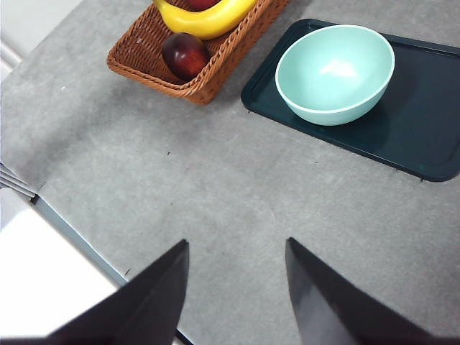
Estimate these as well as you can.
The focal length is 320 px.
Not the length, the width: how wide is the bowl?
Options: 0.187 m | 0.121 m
0.121 m
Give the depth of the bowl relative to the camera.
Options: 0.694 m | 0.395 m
0.395 m
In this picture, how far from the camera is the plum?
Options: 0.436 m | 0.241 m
0.436 m
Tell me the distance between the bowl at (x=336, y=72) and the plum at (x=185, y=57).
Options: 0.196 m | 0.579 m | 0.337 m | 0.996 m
0.196 m
